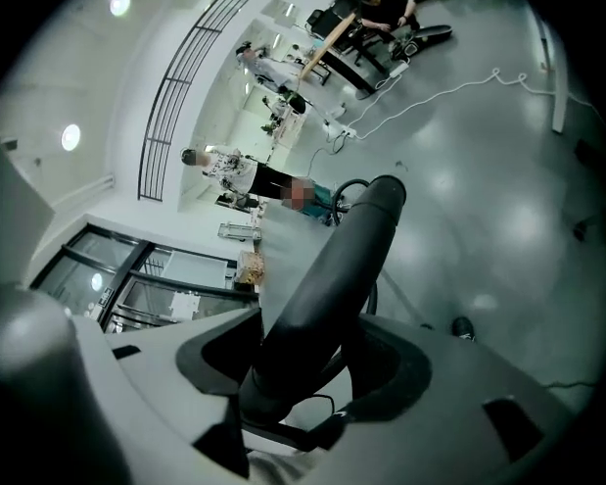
(1) How much further from the lens than point (430, 193) is point (266, 315)? Use a full sentence.
Solution: The depth offset of point (266, 315) relative to point (430, 193) is 5.7 feet.
(2) What's the distance from my viewpoint to point (212, 135)? Use a full sentence.
Solution: From the look of it, point (212, 135) is 14.0 feet from the camera.
(3) Which has more distance from the camera: point (235, 281) or point (257, 141)? Use a full sentence.
Solution: Measured from the camera, the farther of point (257, 141) and point (235, 281) is point (257, 141).
(4) How much distance separates the camera from point (254, 278)? Use a full sentence.
Solution: From the lens, point (254, 278) is about 9.8 feet away.
(5) Find the depth of point (388, 150). Use a full sentence.
Solution: From the look of it, point (388, 150) is 3.3 feet from the camera.
